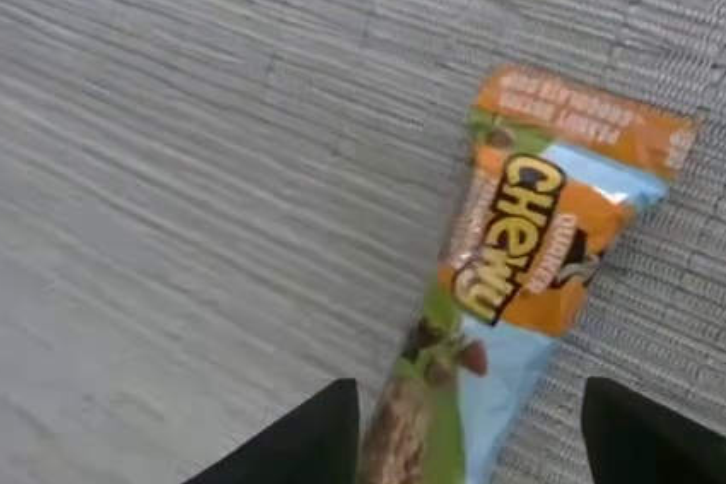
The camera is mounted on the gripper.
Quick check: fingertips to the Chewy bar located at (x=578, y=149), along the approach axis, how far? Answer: 1.9 cm
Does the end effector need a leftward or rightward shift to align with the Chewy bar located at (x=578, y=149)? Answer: right
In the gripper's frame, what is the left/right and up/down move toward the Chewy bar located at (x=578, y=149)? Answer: right by 2.1 cm / up by 4.6 cm
